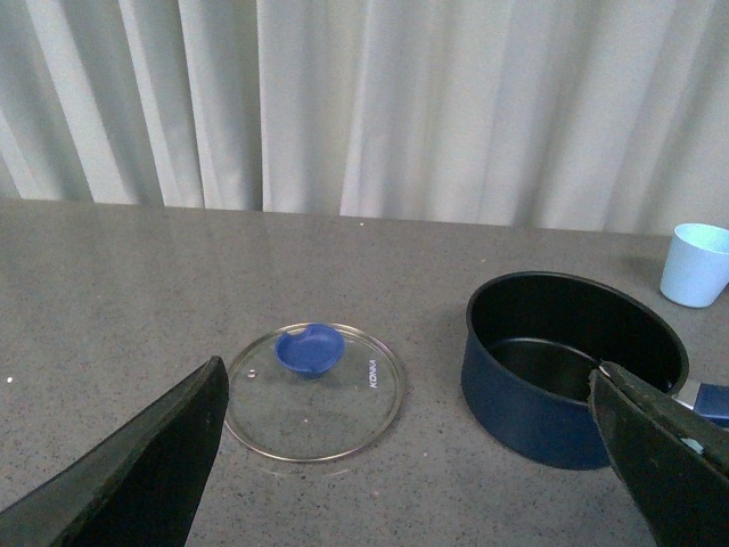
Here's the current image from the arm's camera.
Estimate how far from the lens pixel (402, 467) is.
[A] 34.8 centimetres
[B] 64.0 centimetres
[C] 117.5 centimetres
A

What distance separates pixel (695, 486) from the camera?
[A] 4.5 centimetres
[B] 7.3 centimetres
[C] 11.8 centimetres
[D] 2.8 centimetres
B

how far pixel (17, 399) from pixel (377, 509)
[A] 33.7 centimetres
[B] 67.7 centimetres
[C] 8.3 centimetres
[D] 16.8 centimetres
A

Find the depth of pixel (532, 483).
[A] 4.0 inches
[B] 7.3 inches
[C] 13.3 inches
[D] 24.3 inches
C

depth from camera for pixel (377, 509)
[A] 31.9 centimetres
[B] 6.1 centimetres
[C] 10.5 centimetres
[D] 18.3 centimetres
A

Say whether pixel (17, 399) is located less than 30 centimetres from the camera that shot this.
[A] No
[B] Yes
A

